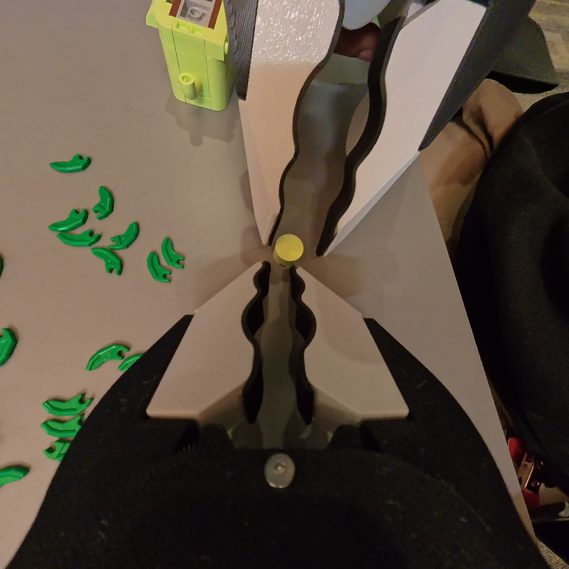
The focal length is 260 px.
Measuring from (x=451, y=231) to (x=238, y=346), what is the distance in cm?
21.6

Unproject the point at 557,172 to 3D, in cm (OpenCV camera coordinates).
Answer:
(17.7, -7.2, 17.1)

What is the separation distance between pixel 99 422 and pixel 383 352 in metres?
0.08

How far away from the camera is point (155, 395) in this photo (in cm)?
6.7

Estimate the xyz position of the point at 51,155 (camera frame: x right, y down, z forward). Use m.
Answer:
(-0.130, -0.071, 0.148)

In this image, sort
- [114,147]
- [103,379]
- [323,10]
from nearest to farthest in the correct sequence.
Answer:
[323,10], [103,379], [114,147]

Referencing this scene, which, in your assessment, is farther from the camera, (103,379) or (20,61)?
(20,61)

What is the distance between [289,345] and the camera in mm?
146

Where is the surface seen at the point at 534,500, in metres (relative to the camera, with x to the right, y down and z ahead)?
(0.195, 0.169, 0.195)

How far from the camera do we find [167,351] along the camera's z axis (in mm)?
80

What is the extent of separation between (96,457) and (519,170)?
0.25m

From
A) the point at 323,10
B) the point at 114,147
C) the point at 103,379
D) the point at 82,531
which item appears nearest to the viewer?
the point at 82,531

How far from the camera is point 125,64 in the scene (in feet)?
0.56

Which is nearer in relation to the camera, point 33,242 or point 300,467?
point 300,467

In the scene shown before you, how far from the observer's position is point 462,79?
0.307 feet

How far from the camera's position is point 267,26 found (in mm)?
85

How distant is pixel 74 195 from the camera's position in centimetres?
14.4

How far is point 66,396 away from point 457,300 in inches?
8.98

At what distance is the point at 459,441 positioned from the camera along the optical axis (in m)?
0.06

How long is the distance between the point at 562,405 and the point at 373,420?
151 mm

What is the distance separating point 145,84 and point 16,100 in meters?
0.07

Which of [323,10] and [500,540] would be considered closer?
[500,540]

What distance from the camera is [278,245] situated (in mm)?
146
